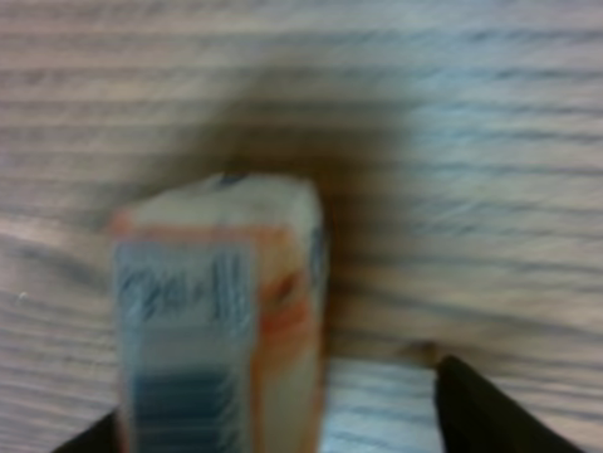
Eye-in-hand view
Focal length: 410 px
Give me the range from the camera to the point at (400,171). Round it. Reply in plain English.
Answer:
Roughly 9 centimetres.
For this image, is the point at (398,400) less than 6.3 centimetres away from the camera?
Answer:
no
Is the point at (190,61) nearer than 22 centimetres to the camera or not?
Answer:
yes
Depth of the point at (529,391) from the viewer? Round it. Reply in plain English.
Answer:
The point at (529,391) sits about 10 centimetres away.
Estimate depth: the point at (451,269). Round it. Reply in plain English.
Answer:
10 centimetres from the camera.
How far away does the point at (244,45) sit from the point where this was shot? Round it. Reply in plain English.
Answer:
I'd estimate 9 centimetres.
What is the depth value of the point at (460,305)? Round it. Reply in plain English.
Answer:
Close to 10 centimetres.
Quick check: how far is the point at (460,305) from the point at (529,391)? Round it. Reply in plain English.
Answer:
~3 centimetres
